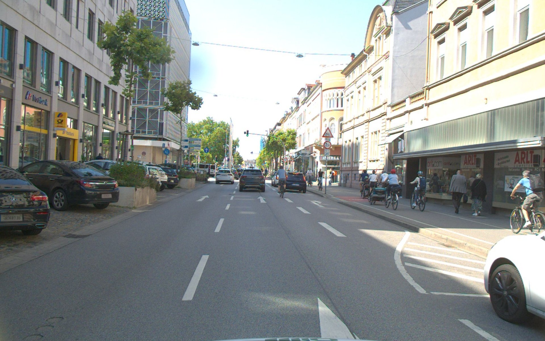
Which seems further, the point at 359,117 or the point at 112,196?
the point at 359,117

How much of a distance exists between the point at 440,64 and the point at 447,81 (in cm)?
188

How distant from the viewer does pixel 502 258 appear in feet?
18.0

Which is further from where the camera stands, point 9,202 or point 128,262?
point 9,202

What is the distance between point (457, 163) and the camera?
24.4 m

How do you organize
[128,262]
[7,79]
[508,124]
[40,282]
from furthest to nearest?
[7,79], [508,124], [128,262], [40,282]

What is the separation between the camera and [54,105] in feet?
100

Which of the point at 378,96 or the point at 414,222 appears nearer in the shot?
the point at 414,222

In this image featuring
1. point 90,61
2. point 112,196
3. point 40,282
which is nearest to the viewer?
point 40,282

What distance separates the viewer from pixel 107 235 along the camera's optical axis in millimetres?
10466

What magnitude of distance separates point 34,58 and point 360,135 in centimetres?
2766

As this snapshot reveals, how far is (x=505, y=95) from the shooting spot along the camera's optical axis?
1904 centimetres

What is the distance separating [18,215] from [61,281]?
10.6 feet

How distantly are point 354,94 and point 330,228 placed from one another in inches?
1386

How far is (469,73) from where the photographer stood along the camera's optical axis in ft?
72.9

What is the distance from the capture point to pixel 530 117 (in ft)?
55.8

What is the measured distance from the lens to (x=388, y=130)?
3420cm

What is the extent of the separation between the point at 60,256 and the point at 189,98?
27780 mm

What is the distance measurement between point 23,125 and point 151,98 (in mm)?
42189

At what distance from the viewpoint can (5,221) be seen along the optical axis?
860 centimetres

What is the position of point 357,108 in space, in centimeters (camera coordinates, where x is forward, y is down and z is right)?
(4520, -557, 794)

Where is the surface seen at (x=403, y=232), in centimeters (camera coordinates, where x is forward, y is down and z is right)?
(1319, 178, 365)

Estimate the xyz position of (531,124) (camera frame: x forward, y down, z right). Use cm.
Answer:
(1680, -151, 932)
